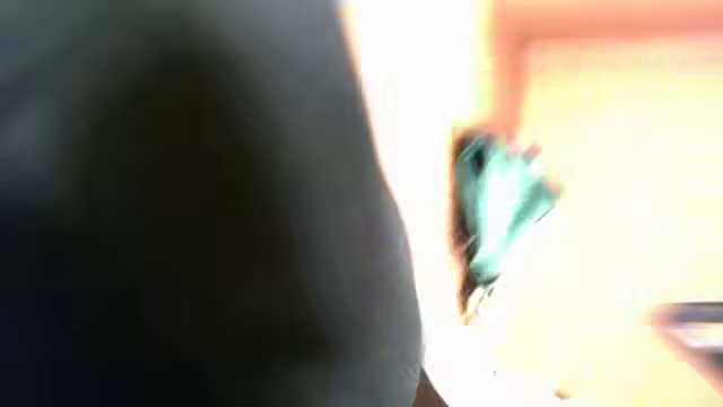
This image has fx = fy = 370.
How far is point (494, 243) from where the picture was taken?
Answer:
About 50.3 cm
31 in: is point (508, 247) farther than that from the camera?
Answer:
Nope
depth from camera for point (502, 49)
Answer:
About 59.8 cm
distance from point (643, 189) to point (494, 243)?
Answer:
About 55.6 cm
